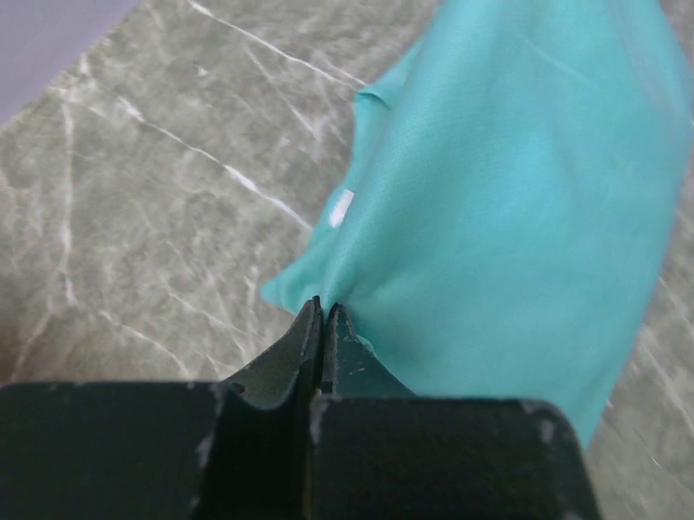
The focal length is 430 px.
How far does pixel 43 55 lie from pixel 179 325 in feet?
0.782

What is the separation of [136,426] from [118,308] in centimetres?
29.0

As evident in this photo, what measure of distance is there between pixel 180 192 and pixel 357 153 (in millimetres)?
129

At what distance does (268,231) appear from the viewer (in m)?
0.287

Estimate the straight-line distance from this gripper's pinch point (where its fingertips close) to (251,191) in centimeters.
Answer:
17.1

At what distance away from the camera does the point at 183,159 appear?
0.307 m

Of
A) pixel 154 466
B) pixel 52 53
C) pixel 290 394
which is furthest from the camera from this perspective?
pixel 52 53

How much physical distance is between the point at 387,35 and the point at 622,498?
0.332 metres

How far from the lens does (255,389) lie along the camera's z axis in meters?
0.075

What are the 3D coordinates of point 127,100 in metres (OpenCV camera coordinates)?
(-0.168, -0.125, 0.324)

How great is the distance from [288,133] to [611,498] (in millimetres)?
298

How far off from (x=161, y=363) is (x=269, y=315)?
3.05 inches

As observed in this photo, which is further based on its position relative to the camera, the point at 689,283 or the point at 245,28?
the point at 245,28

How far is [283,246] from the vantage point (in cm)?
28.3

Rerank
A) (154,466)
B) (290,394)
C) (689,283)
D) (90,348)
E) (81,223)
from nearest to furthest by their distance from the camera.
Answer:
(154,466), (290,394), (689,283), (90,348), (81,223)

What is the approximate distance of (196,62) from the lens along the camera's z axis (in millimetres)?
325

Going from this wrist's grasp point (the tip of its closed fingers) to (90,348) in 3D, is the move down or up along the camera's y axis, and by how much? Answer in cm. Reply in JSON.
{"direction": "down", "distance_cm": 4.0}

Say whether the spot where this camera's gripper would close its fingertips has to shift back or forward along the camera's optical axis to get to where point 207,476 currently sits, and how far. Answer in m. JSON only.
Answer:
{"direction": "back", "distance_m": 0.115}

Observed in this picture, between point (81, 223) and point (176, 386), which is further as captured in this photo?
point (81, 223)

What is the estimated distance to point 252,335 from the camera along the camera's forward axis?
272 mm

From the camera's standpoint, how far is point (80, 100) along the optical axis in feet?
1.079

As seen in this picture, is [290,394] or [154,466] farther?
[290,394]

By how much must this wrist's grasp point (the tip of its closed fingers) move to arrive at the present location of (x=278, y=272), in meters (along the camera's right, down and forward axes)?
(-0.038, -0.011, 0.130)

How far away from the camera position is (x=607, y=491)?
0.757 feet

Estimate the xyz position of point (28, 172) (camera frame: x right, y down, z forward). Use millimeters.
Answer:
(-241, -68, 319)

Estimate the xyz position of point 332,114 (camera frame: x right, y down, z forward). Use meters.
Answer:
(-0.009, -0.106, 0.302)

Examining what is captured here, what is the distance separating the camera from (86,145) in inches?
12.56
